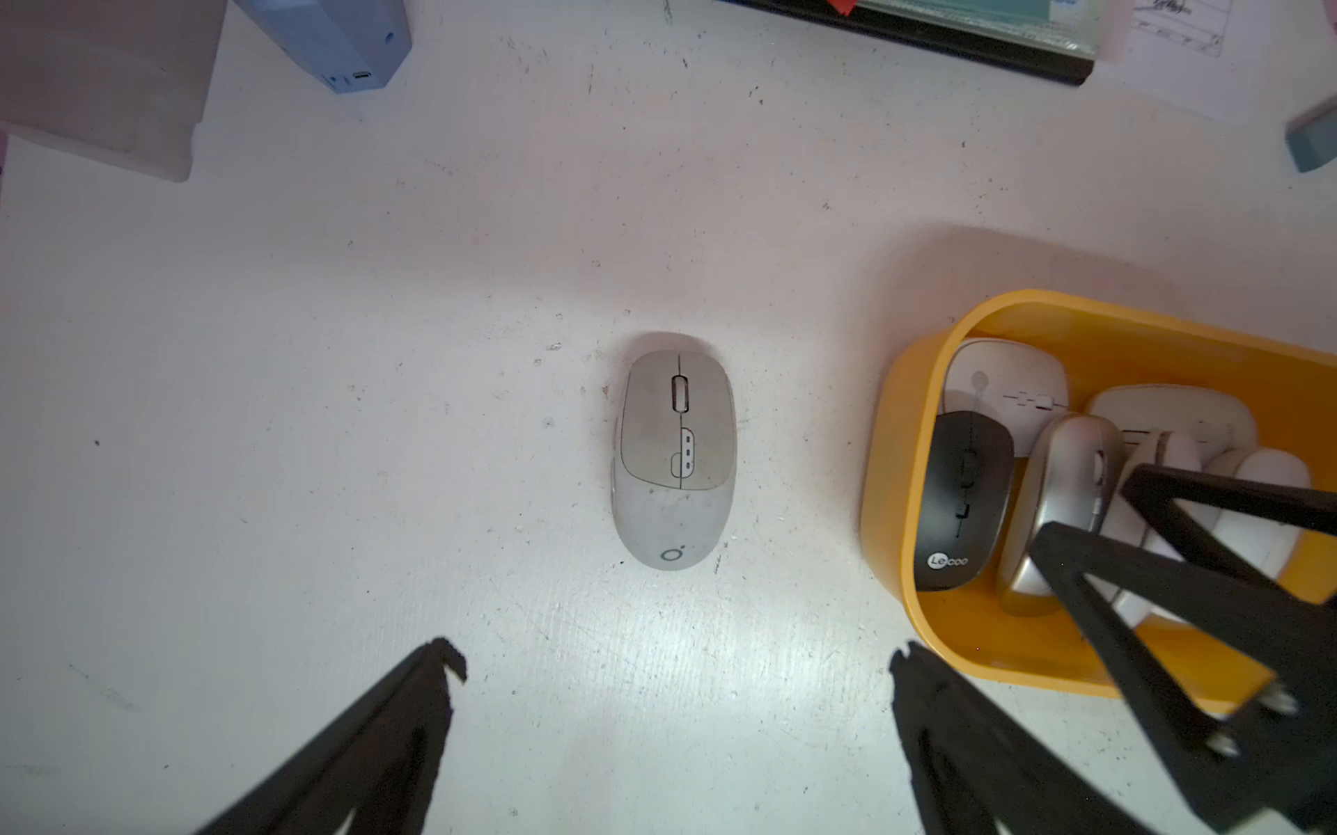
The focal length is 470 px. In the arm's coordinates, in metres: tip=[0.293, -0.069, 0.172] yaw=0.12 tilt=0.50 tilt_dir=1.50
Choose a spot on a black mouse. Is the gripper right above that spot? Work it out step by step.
Black mouse: pixel (968, 479)
Spot straight below the gripper: (643, 528)
Error right in the image ≈ 0.155 m
Error up in the image ≈ 0.022 m
Image right, in the arm's axes = (cos(yaw), sin(yaw)) = (cos(0.12), sin(0.12)) = (0.993, 0.120)
Image up, in the arm's axes = (-sin(yaw), cos(yaw)) = (-0.120, 0.993)
Move = error right * image right + error up * image up = 0.155 * (0.993, 0.120) + 0.022 * (-0.120, 0.993) = (0.151, 0.040) m
Target = tip + move = (0.293, -0.069) + (0.151, 0.040) = (0.444, -0.029) m
Length of the move = sqrt(0.151^2 + 0.040^2) = 0.156 m
Lined up (within 0.02 m)? 0.156 >= 0.02, so no
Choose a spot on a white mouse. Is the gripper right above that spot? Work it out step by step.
White mouse: pixel (675, 436)
Spot straight below the gripper: (643, 528)
Error right in the image ≈ 0.015 m
Error up in the image ≈ 0.041 m
Image right, in the arm's axes = (cos(yaw), sin(yaw)) = (cos(0.12), sin(0.12)) = (0.993, 0.120)
Image up, in the arm's axes = (-sin(yaw), cos(yaw)) = (-0.120, 0.993)
Move = error right * image right + error up * image up = 0.015 * (0.993, 0.120) + 0.041 * (-0.120, 0.993) = (0.010, 0.043) m
Target = tip + move = (0.293, -0.069) + (0.010, 0.043) = (0.303, -0.026) m
Length of the move = sqrt(0.010^2 + 0.043^2) = 0.044 m
Lined up (within 0.02 m)? 0.044 >= 0.02, so no
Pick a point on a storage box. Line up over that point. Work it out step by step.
Storage box: pixel (1116, 346)
Spot straight below the gripper: (643, 528)
Error right in the image ≈ 0.229 m
Error up in the image ≈ 0.082 m
Image right, in the arm's axes = (cos(yaw), sin(yaw)) = (cos(0.12), sin(0.12)) = (0.993, 0.120)
Image up, in the arm's axes = (-sin(yaw), cos(yaw)) = (-0.120, 0.993)
Move = error right * image right + error up * image up = 0.229 * (0.993, 0.120) + 0.082 * (-0.120, 0.993) = (0.218, 0.109) m
Target = tip + move = (0.293, -0.069) + (0.218, 0.109) = (0.511, 0.040) m
Length of the move = sqrt(0.218^2 + 0.109^2) = 0.244 m
Lined up before the move (within 0.02 m)? 0.244 >= 0.02, so no
